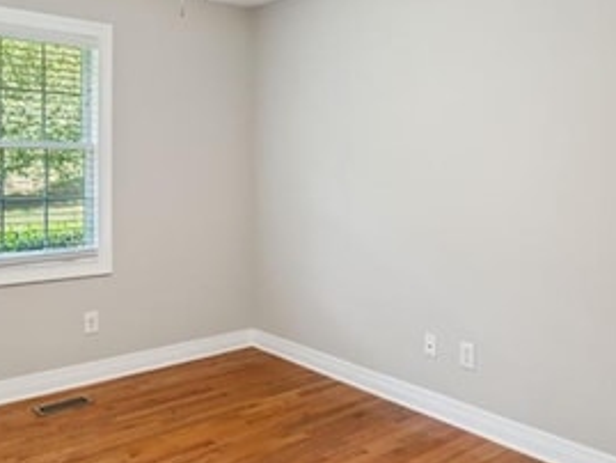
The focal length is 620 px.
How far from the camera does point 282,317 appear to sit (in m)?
4.63

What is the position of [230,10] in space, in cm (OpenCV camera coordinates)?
(-59, -167, 450)

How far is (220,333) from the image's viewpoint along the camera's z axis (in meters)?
4.69

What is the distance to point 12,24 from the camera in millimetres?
3515

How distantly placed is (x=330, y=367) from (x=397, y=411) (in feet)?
2.26

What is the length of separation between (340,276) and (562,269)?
1551mm

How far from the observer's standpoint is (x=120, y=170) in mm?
4069

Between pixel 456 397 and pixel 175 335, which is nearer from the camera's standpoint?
pixel 456 397

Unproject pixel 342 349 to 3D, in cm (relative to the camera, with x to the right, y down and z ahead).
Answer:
(22, 74, 417)

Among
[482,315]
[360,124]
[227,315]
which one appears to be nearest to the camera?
[482,315]

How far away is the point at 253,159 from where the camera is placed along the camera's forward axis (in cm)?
478

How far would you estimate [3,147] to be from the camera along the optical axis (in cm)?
360

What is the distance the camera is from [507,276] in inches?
125

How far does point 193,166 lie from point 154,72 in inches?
28.4

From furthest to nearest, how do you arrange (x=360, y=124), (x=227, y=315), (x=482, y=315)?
(x=227, y=315) > (x=360, y=124) > (x=482, y=315)

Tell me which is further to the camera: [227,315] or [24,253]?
[227,315]

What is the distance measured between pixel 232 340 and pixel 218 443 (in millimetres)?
1547

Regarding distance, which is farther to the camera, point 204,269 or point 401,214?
point 204,269

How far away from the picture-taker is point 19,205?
3.72 meters

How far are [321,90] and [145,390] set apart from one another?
2.21 m

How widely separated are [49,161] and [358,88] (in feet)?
6.52

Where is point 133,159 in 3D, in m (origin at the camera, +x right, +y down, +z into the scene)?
(-1.18, -0.50, 4.13)
